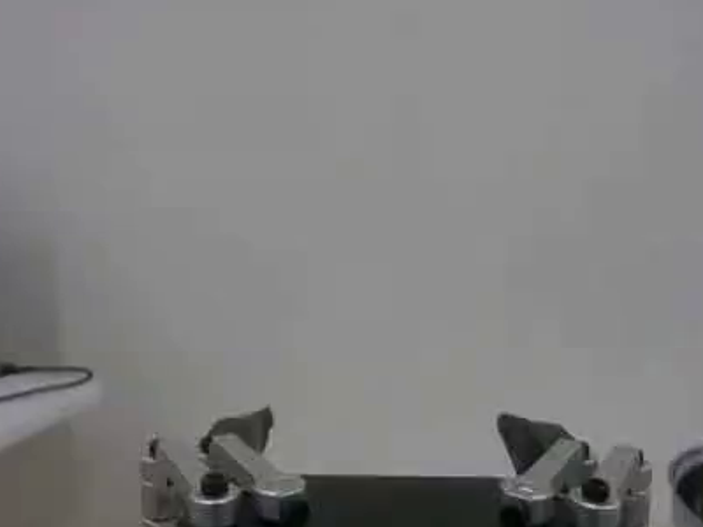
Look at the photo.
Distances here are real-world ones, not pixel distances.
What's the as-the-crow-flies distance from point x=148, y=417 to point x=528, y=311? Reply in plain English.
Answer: Looks like 52.9 centimetres.
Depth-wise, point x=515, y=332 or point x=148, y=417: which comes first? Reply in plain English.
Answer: The closer one is point x=515, y=332.
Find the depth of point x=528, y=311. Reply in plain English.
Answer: I'd say 68.3 centimetres.
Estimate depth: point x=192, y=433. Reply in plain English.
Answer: Roughly 79.0 centimetres from the viewpoint.
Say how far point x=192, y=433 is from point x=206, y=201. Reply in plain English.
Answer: Roughly 31.6 centimetres in a straight line.
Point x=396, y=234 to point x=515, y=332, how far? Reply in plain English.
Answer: Around 18.6 centimetres.
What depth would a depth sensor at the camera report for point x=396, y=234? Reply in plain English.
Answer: Point x=396, y=234 sits about 70.8 centimetres away.
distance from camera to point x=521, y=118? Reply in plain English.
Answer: Roughly 66.7 centimetres.
